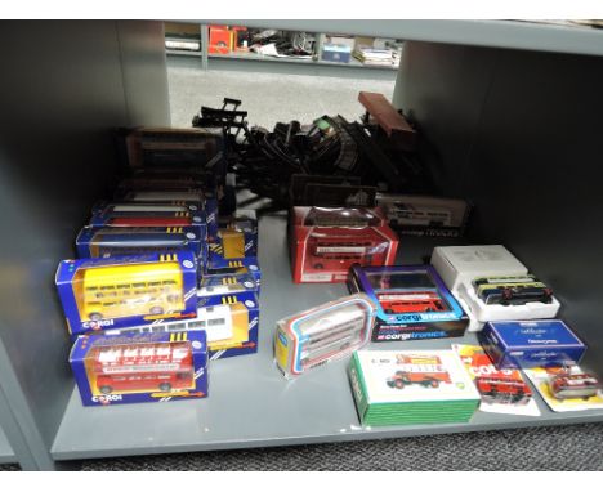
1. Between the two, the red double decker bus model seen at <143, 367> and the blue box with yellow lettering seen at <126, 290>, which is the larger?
The blue box with yellow lettering
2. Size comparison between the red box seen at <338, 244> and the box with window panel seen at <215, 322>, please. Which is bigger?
The box with window panel
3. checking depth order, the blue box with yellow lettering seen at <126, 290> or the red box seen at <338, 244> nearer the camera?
The blue box with yellow lettering
